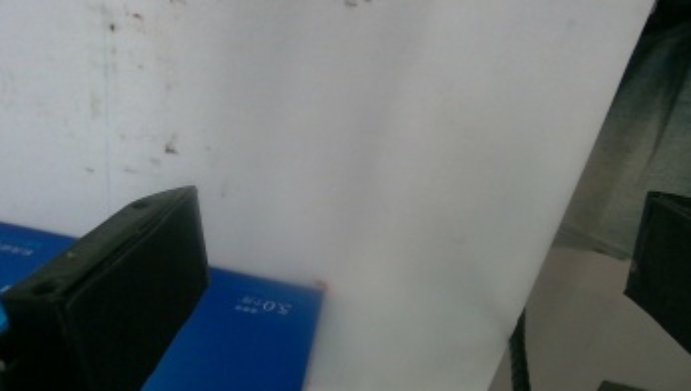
- camera range to the spot at pixel (332, 200): 28.5 cm
- the spot at pixel (608, 308) observed depth: 104.0 cm
- direct distance the spot at pixel (332, 200)–the spot at pixel (608, 308): 104.3 cm
- extra camera distance the spot at pixel (620, 148) compared to the spot at pixel (236, 340): 9.9 cm
- camera-to-spot at pixel (354, 152) distance: 27.1 cm
- the spot at pixel (486, 210) camera distance: 27.8 cm
- distance from camera to the spot at pixel (108, 2): 24.9 cm
